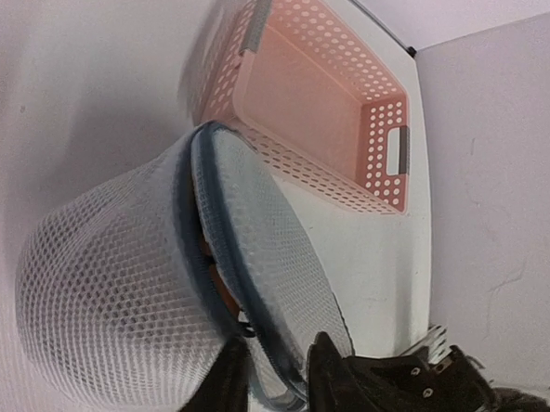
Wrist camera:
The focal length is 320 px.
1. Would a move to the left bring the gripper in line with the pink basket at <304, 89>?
Nope
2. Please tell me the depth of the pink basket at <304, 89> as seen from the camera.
The estimated depth of the pink basket at <304, 89> from the camera is 0.419m.
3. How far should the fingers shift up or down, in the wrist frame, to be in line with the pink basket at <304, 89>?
In end-effector coordinates, the vertical delta from the gripper's pointing axis to the pink basket at <304, 89> is 0.024m up.
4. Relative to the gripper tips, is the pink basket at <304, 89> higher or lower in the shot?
In the shot, the pink basket at <304, 89> appears higher than the gripper tips.
